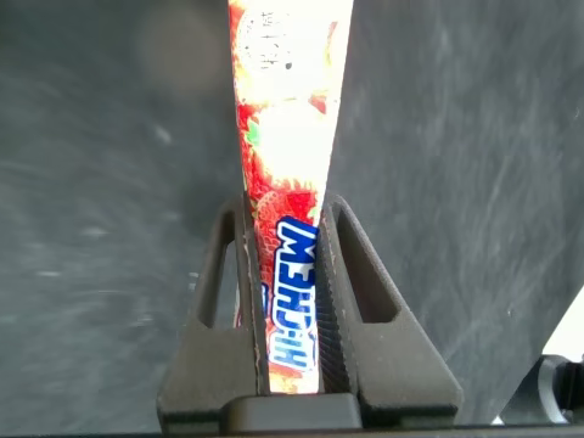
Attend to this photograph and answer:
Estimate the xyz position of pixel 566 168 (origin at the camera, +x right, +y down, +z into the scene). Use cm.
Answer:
(29.7, -5.5, 46.3)

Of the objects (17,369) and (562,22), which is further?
(562,22)

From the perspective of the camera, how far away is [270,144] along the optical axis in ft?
0.291

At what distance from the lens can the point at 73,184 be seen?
0.146 meters

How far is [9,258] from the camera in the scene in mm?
134

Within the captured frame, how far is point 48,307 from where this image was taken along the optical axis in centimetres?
14.4

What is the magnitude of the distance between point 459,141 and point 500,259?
132 millimetres

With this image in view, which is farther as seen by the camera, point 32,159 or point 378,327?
point 32,159

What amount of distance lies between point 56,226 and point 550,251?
0.486m

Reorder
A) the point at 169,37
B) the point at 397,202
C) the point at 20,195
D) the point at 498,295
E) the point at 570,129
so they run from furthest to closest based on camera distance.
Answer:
the point at 570,129, the point at 498,295, the point at 397,202, the point at 169,37, the point at 20,195

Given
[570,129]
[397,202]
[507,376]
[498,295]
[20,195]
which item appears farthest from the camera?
[570,129]

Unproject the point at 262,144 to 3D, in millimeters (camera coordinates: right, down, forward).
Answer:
(-7, -17, 89)

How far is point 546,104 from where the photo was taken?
1.375 ft

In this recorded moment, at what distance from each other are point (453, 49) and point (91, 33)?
0.263 meters

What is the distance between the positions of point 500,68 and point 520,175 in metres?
0.104

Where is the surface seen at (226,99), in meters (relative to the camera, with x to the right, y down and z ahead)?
(-0.032, -0.058, 0.188)

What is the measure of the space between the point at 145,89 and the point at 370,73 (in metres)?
0.149

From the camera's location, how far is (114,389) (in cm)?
16.4

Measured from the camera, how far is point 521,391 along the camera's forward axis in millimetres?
445

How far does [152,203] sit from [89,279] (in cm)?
4.1

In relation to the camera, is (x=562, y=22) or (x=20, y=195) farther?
(x=562, y=22)

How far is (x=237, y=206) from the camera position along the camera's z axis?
10.6cm

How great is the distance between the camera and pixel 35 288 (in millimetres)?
140
